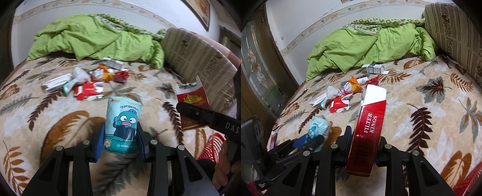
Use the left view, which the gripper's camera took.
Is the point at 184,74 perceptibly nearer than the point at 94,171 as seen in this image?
No

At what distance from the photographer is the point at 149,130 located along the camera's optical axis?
0.208 meters

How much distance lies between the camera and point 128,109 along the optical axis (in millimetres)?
112

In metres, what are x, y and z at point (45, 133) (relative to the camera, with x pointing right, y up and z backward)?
(-0.156, -0.070, -0.137)

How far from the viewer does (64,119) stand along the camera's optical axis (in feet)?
0.597

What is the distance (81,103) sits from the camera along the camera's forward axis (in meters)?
0.237

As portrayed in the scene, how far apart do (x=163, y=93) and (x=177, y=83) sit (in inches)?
10.31

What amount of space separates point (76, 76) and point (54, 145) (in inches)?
7.57

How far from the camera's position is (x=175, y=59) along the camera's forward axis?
58.8cm

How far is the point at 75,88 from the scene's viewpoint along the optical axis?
25.4cm

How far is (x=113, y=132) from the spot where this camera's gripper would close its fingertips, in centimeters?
3.5

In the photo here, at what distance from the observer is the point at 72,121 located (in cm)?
18.5

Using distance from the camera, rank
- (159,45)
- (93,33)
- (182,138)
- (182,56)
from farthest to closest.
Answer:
1. (159,45)
2. (182,56)
3. (93,33)
4. (182,138)

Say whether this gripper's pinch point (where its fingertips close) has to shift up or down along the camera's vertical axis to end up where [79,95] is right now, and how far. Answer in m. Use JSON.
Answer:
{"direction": "up", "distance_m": 0.048}

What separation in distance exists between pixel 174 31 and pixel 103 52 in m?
0.609

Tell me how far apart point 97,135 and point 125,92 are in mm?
246

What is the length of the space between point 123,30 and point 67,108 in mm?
770

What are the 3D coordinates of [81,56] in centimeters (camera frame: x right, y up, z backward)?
(-21.8, 25.5, -45.4)

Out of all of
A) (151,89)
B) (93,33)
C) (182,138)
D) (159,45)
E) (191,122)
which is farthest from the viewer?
(159,45)

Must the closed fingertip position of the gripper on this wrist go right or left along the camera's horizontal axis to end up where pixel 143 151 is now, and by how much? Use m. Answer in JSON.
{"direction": "right", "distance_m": 0.020}

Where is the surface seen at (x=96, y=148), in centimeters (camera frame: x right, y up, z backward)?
(-2.0, -4.2, -7.0)

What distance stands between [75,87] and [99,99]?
3.31 inches

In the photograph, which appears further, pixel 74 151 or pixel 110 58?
pixel 110 58

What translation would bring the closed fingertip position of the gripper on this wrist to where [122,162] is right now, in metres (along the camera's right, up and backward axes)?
(0.004, -0.077, -0.009)

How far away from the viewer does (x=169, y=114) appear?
268 mm

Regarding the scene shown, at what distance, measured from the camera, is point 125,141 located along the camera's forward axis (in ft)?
0.294
